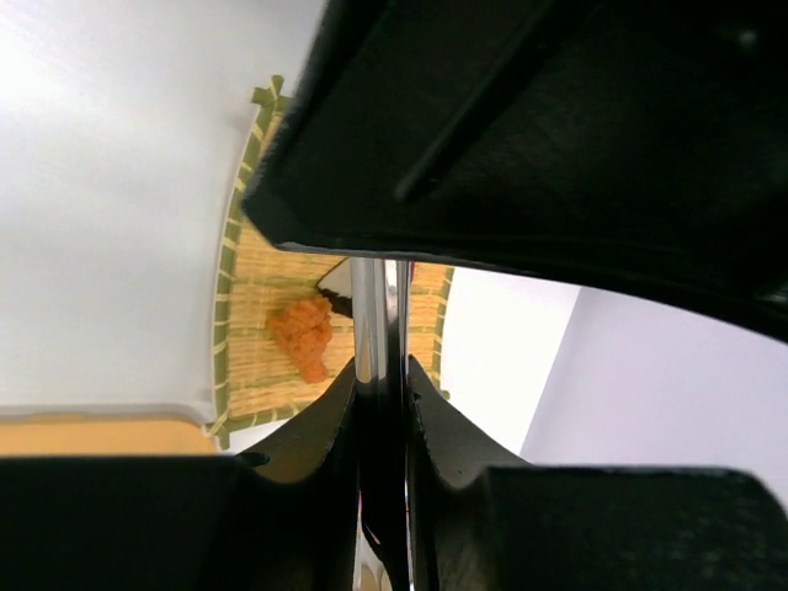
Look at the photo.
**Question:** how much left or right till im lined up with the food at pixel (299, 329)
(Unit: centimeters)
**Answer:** Left by 5.4 centimeters

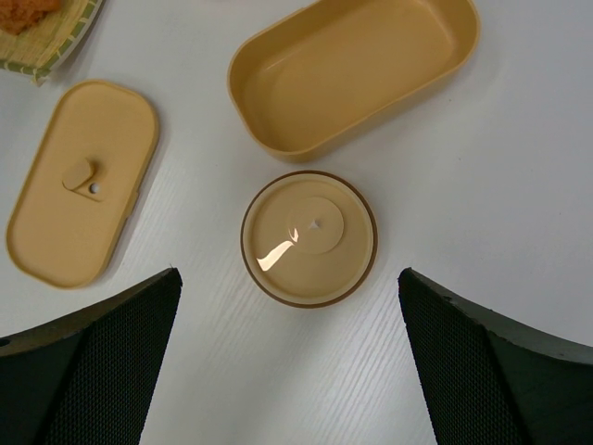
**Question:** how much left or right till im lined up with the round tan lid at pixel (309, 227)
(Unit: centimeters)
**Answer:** Right by 1.5 centimeters

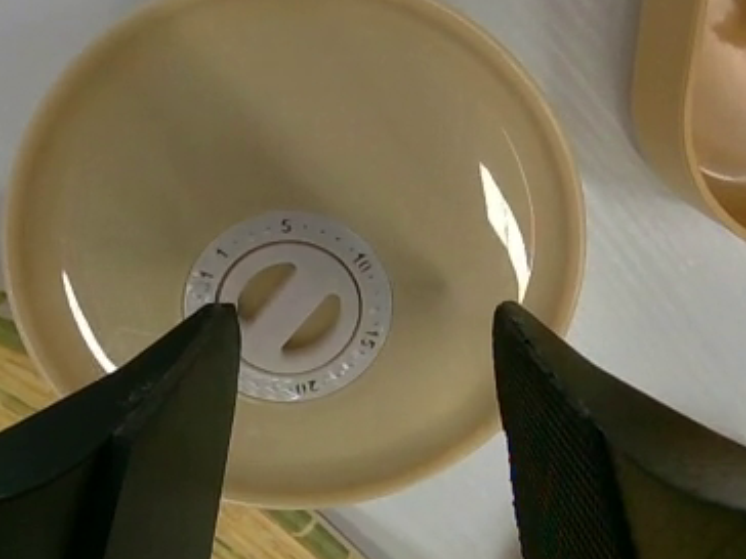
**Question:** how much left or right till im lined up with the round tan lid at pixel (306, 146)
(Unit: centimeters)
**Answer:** Left by 1.1 centimeters

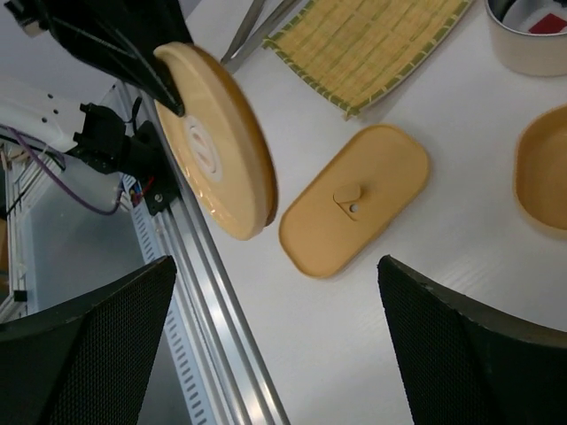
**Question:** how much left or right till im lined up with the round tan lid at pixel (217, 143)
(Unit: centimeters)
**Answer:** Left by 3.1 centimeters

